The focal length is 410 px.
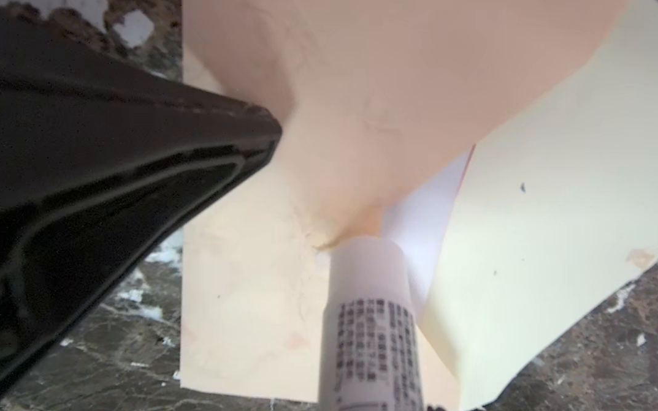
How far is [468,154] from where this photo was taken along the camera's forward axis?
125 millimetres

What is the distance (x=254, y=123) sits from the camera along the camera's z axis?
10.2 centimetres

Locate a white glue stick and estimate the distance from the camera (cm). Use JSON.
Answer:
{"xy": [373, 335], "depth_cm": 9.8}

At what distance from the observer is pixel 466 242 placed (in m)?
0.145

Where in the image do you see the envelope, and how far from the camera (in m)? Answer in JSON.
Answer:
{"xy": [354, 49], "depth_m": 0.107}

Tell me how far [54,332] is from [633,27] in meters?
0.157

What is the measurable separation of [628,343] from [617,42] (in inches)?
5.55

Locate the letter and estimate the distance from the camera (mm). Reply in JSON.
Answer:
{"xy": [434, 208], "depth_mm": 136}

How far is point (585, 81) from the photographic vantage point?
0.367 feet

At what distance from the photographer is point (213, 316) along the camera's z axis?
16.4 cm

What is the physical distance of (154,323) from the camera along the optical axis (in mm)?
166

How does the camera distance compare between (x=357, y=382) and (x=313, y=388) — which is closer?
(x=357, y=382)

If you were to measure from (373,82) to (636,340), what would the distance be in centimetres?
17.3

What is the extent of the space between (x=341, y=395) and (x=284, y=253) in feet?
0.205

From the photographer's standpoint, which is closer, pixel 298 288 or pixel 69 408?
pixel 298 288

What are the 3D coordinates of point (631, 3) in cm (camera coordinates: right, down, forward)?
(8.3, -5.2, 10.1)

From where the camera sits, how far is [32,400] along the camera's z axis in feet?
0.623

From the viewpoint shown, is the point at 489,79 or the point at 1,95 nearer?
the point at 1,95

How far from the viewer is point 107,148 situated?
0.069 meters

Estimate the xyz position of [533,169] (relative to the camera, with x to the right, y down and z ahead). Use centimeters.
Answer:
(6.7, -1.1, 12.8)
